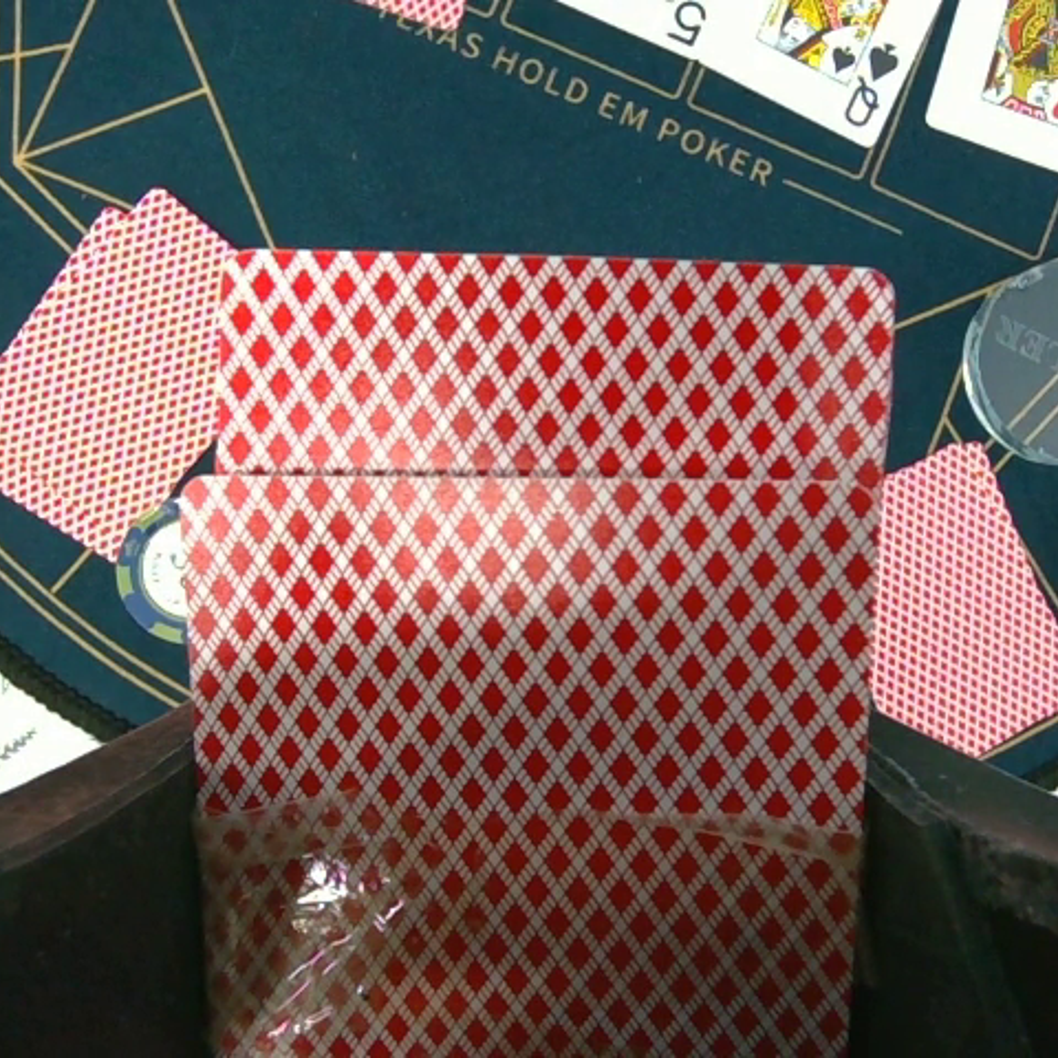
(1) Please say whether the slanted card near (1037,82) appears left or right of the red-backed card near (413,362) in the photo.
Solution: Right
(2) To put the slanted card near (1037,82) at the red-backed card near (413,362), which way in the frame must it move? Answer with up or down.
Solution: Down
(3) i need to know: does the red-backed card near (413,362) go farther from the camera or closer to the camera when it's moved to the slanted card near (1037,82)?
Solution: Farther
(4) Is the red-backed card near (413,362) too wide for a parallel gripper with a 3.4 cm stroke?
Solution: No
